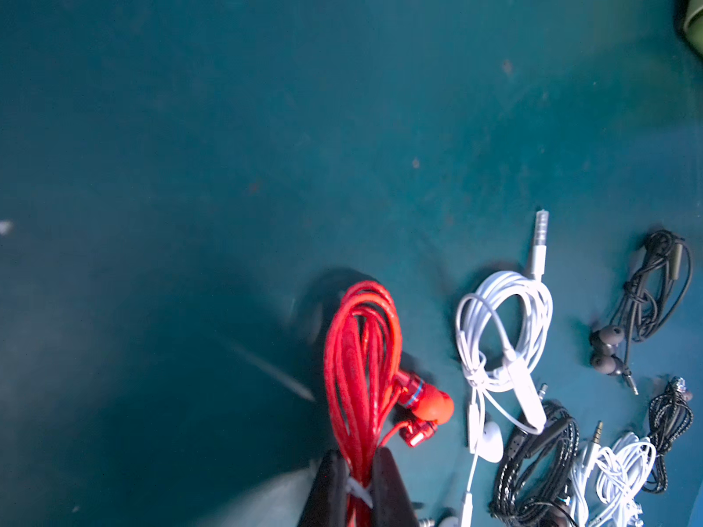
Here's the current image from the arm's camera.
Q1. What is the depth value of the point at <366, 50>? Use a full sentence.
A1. From the viewpoint of this photo, the point at <366, 50> is 8.4 cm away.

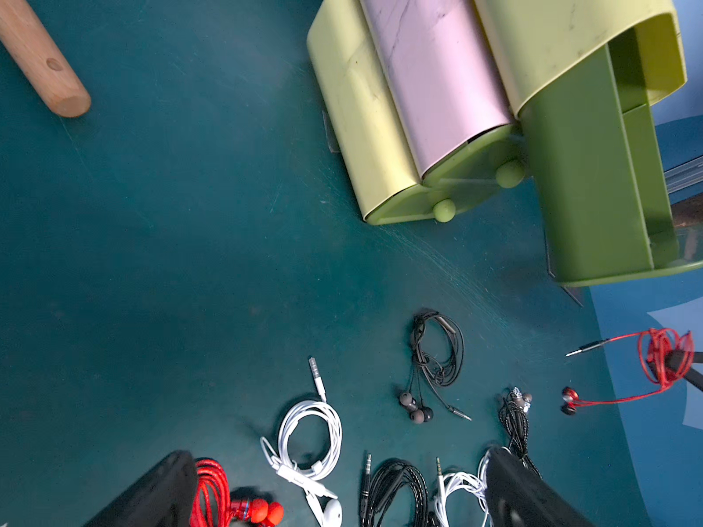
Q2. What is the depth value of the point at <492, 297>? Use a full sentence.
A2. From the viewpoint of this photo, the point at <492, 297> is 41.5 cm away.

